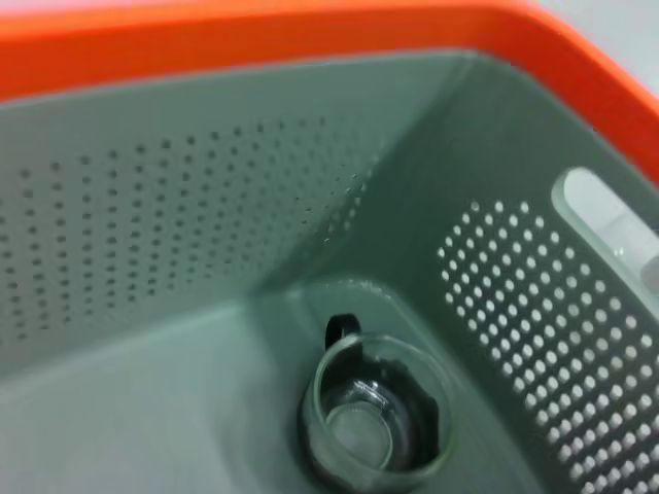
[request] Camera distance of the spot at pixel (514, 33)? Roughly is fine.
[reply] Approximately 11 in
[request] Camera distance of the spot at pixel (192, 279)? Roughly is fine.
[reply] Approximately 13 in
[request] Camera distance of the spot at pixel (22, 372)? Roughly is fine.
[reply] Approximately 12 in
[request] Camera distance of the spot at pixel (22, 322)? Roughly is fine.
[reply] Approximately 11 in
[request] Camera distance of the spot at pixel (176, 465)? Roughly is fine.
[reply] Approximately 12 in
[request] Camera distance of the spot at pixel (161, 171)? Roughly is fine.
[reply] Approximately 10 in
